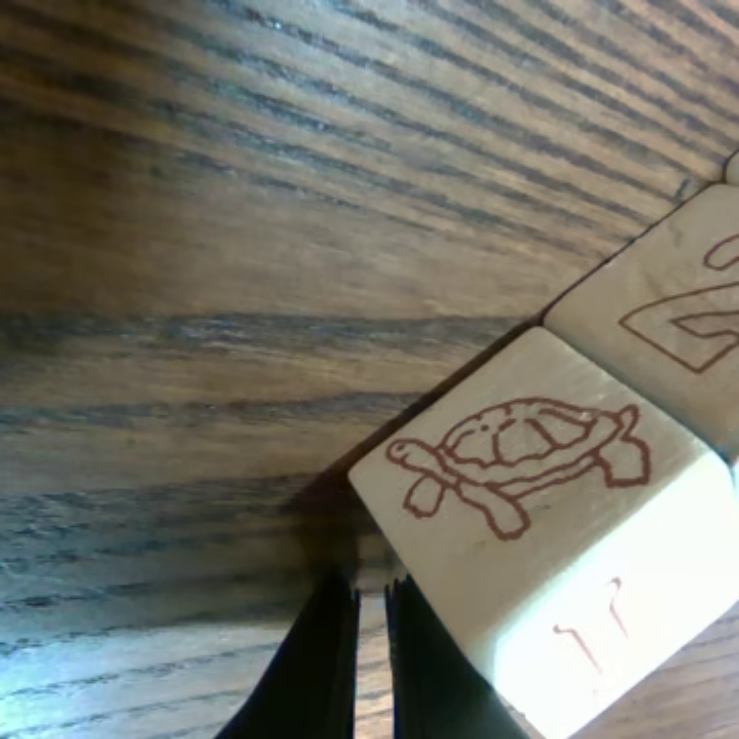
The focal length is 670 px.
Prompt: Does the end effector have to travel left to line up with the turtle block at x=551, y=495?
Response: no

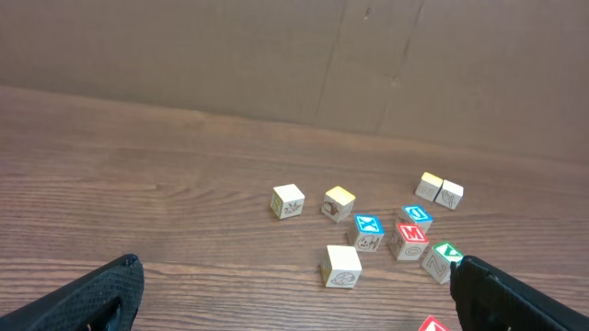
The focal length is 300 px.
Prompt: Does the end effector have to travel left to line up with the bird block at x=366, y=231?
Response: no

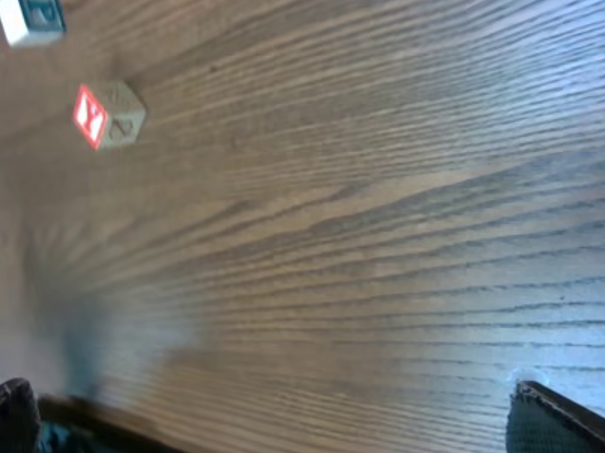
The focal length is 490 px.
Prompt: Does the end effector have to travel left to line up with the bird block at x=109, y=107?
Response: yes

